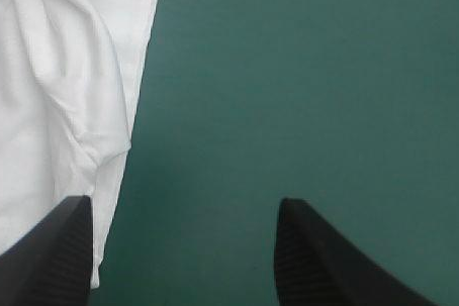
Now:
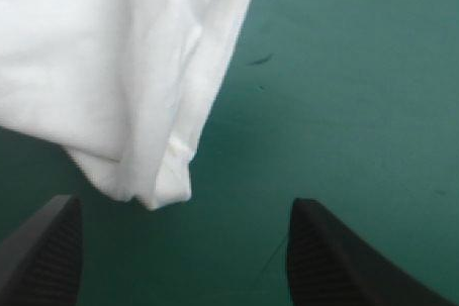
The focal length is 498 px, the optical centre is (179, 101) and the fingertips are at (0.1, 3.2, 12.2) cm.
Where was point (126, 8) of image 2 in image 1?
[52, 181]
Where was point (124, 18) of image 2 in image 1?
[51, 185]
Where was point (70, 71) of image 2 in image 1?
[22, 217]
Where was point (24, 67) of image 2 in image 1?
out of view
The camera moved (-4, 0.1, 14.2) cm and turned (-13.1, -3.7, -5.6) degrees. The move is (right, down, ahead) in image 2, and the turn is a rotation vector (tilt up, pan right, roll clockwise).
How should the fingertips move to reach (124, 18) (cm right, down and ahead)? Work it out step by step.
Same point in image 1: (51, 185)
Lens distortion: small
Corrected for the turn = (51, 185) rotated by (13.1, 3.7, 5.6) degrees = (84, 59)
Shift in y = 59 - 18 = 41 px
Pixels from centre = 59 - 101 = -42 px
Depth = (focal length * move down - pixels from centre * move ahead) / shift = (498 * 0.1 - (-42) * 14.2) / 41 = (49.8 - (-596.4)) / 41 = 646.2 / 41 = 15.8 cm
Right of the camera = (x - centre x) * depth / focal length = (124 - 179) * 15.8 / 498 = -1.7 cm
Down from the camera = (y - centre y) * depth / focal length = (18 - 101) * 15.8 / 498 = -2.6 cm
From the fingertips = (right, down, depth) - fingertips = (-1.7, -2.6, 15.8) - (0.1, 3.2, 12.2) = (-1.8, -5.8, 3.6) cm
Between the fingers? no
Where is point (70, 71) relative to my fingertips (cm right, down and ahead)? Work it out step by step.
Same point in image 1: (22, 217)
Lens distortion: small, but there's too little parallax to triangulate reliably
Depth: about 16.3 cm
Right of the camera = (x - centre x) * depth / focal length = (70 - 179) * 16.3 / 498 = -3.6 cm
Down from the camera = (y - centre y) * depth / focal length = (71 - 101) * 16.3 / 498 = -1.0 cm
From the fingertips = (right, down, depth) - fingertips = (-3.6, -1.0, 16.3) - (0.1, 3.2, 12.2) = (-3.7, -4.2, 4.1) cm
Between the fingers? no
